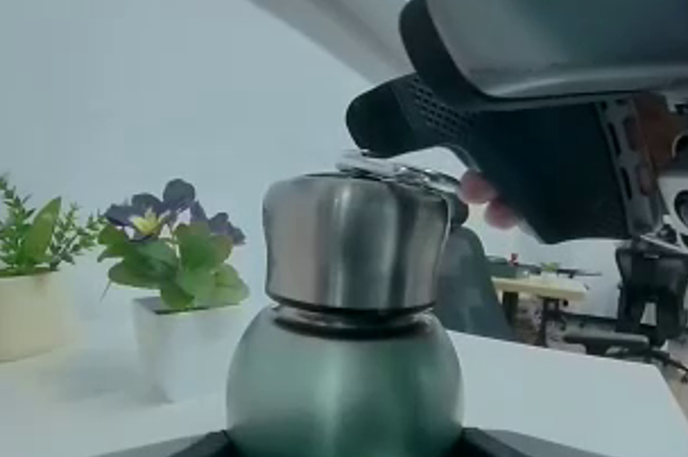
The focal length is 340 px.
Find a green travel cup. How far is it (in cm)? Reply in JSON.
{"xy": [342, 440], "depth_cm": 6.7}
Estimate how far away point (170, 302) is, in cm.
17.2
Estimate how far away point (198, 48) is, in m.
0.48
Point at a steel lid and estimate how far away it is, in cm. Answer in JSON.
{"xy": [347, 243], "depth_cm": 7.0}
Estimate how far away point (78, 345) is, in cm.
30.0
